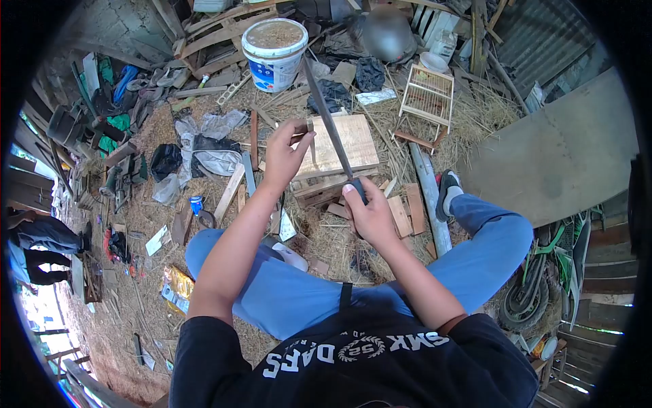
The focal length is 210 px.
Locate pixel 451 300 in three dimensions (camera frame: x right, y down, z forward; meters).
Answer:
(0.247, 0.184, 0.329)

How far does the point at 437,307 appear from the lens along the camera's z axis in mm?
321

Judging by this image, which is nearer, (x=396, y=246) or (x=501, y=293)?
(x=396, y=246)

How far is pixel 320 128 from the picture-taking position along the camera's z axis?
0.666 m

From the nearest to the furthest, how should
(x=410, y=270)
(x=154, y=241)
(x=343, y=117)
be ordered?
(x=410, y=270) < (x=343, y=117) < (x=154, y=241)

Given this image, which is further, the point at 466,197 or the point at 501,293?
the point at 501,293

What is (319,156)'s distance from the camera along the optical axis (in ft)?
2.124

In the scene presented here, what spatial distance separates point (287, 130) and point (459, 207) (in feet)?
2.311

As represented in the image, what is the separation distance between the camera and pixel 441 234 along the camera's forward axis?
0.843 meters

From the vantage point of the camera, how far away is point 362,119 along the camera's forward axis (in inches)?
26.58

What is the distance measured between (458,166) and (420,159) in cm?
24.7

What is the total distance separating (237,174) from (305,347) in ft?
2.702

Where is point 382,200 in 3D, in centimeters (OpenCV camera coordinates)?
(9.4, -1.1, 34.9)

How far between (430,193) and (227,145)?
3.203ft

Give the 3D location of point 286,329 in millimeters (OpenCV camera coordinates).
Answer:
(-89, 268, 396)

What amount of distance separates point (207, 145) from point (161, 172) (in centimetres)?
27.6

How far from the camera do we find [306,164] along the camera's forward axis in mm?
631

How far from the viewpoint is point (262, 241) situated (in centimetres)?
81.7

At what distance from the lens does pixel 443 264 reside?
1.557 ft

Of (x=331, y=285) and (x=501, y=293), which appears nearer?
(x=331, y=285)

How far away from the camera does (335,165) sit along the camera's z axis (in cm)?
63.8

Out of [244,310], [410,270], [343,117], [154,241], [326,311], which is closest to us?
[410,270]

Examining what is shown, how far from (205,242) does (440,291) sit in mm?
483
